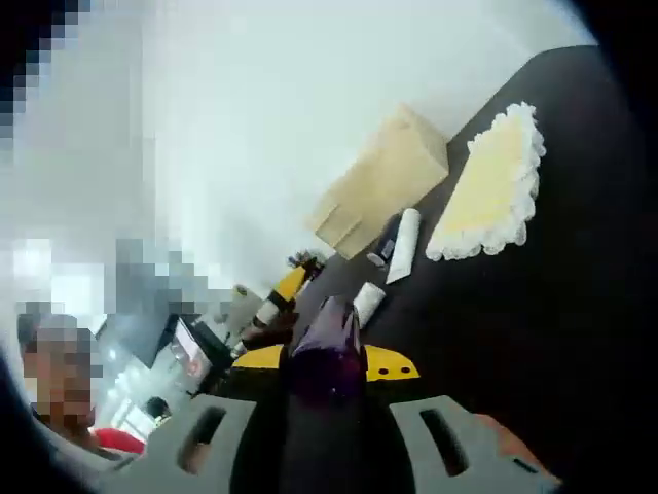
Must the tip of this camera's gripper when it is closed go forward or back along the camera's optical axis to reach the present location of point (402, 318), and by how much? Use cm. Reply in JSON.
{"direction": "forward", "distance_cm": 5.9}

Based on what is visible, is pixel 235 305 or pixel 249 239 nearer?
pixel 235 305

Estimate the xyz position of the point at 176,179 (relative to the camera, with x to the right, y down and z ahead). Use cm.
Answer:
(-101.3, -45.0, 115.5)

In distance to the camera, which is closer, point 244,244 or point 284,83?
point 284,83

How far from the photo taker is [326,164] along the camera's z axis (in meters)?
0.653

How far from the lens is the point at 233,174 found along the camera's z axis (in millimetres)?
879

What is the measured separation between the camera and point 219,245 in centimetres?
141.9

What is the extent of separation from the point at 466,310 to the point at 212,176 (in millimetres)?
1149

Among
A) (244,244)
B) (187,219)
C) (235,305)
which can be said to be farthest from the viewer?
(187,219)

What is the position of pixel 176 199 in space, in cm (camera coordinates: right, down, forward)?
(-114.1, -35.9, 133.2)

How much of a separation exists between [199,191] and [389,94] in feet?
3.730

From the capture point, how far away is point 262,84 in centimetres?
53.7

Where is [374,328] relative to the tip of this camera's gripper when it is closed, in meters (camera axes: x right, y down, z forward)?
(0.040, 0.033, 0.092)

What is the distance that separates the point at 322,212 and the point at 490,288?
0.423m

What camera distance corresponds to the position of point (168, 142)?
3.093 feet

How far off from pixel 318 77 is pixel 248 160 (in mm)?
445

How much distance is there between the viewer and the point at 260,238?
1112 mm

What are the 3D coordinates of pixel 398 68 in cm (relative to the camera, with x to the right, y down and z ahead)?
(17.1, -42.7, 37.0)

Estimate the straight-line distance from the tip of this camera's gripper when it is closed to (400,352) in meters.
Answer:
0.061

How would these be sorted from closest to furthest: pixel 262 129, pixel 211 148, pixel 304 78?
pixel 304 78 → pixel 262 129 → pixel 211 148

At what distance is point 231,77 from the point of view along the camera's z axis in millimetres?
549

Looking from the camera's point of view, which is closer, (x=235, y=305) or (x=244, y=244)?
(x=235, y=305)

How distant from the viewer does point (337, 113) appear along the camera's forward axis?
1.716 feet

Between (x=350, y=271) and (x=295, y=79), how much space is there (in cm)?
56.2

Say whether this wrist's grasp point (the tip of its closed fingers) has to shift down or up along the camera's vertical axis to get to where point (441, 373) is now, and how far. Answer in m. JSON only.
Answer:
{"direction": "down", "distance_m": 0.021}

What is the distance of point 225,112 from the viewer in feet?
2.188

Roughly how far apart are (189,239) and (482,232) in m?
2.056
